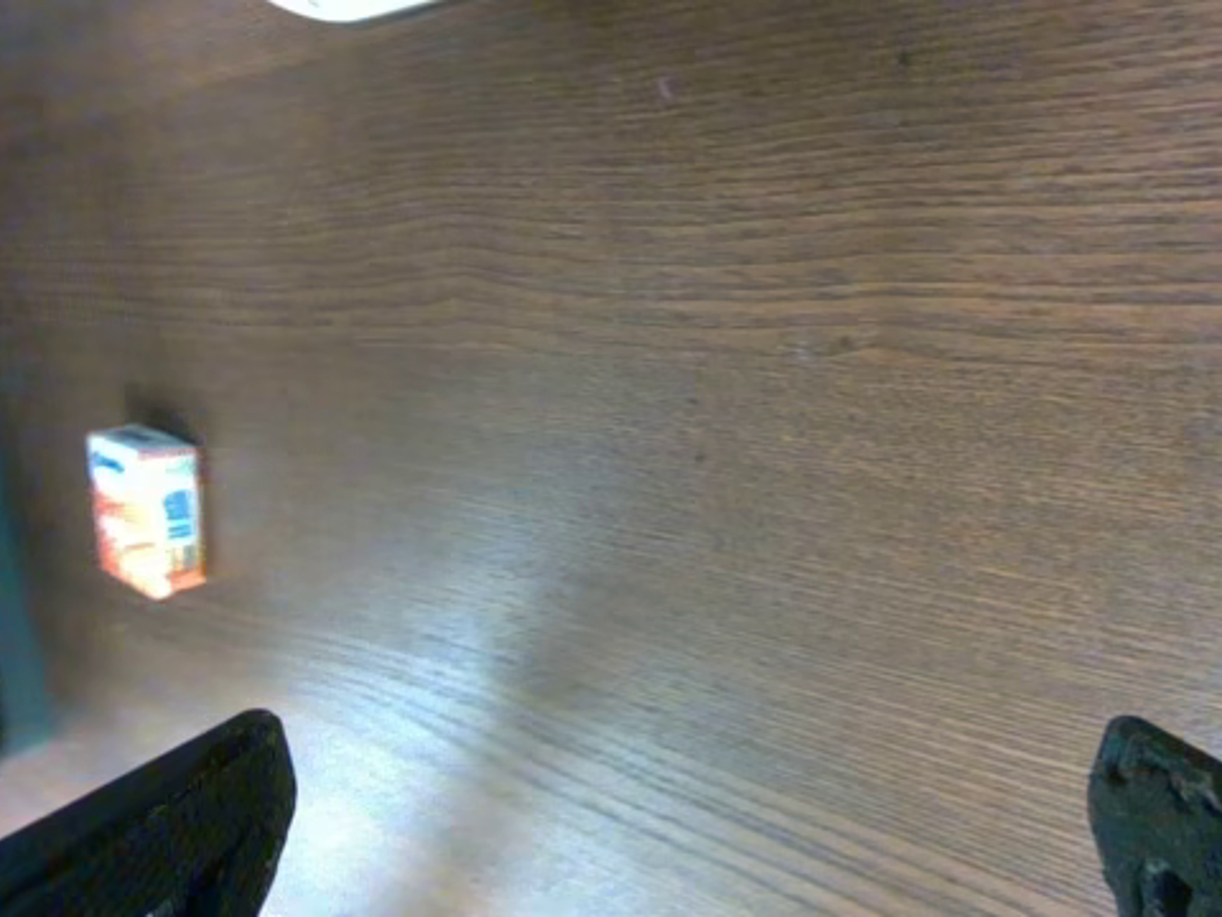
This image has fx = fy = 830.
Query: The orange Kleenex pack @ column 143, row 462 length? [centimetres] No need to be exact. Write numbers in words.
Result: eight centimetres
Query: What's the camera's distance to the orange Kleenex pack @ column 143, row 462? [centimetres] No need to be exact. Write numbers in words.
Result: thirty-nine centimetres
